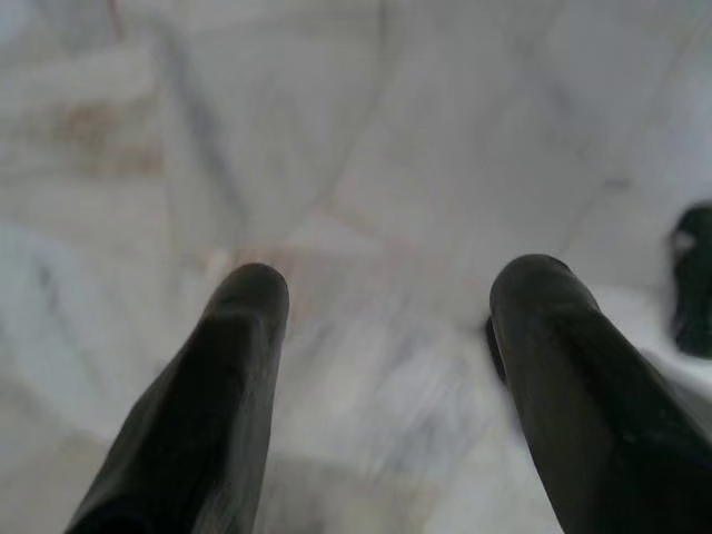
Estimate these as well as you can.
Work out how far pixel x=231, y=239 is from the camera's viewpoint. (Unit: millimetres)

Estimated at 640 mm.

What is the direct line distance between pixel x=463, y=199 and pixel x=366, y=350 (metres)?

I get 0.238 m.

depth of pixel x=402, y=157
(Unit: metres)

It's roughly 0.588 m from the lens.

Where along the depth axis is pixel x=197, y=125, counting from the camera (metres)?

Somewhere near 0.640 m.

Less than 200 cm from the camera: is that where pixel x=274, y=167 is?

Yes

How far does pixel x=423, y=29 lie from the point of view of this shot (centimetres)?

Pixel x=423, y=29 sits about 57.5 cm away.

